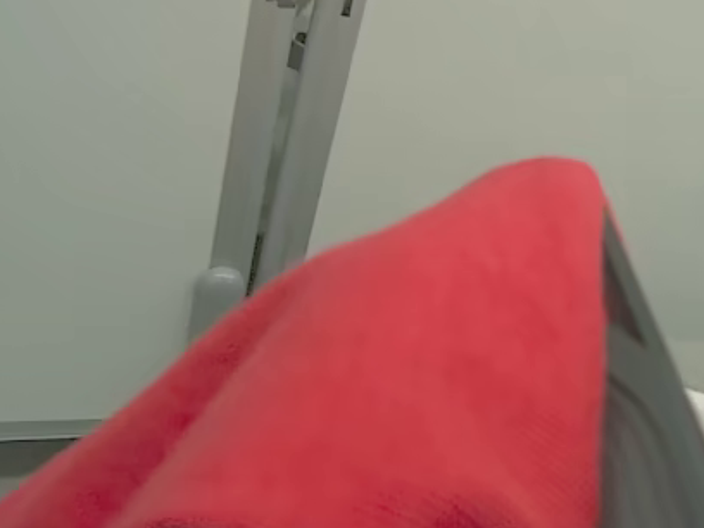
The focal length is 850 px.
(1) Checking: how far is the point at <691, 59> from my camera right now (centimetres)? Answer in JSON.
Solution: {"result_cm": 72.5}
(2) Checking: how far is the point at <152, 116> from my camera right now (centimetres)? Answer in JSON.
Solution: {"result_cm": 66.5}
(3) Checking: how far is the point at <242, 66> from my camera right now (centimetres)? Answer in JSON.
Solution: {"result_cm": 65.8}
